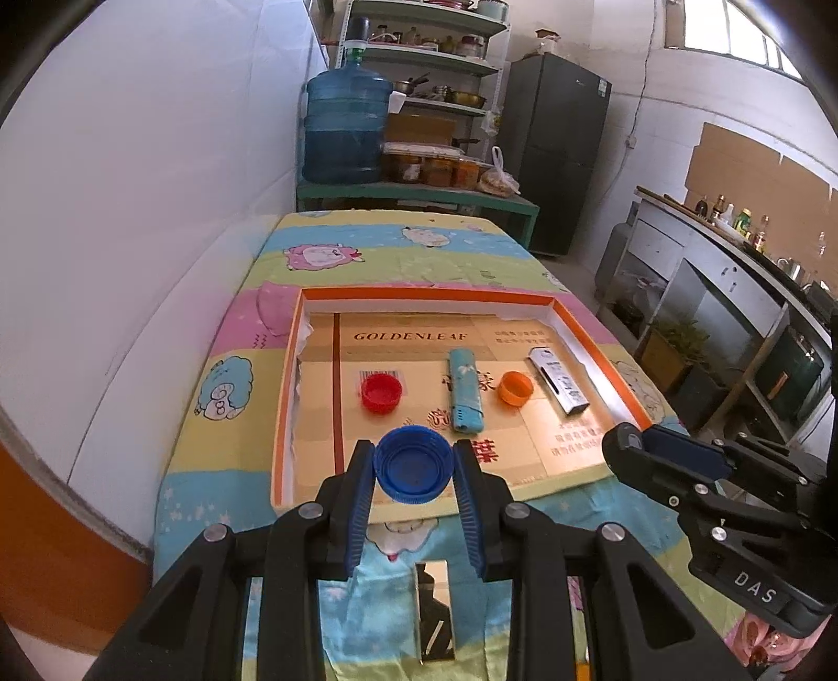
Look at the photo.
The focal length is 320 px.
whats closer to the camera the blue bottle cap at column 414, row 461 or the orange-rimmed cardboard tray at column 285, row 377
blue bottle cap

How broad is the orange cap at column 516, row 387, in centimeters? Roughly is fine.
3

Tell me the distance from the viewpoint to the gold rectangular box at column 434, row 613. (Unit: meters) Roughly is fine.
0.13

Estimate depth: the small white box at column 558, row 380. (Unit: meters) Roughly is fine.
0.28

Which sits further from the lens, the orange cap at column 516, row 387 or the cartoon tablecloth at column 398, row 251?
cartoon tablecloth

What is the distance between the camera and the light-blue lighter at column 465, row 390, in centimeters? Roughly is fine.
25

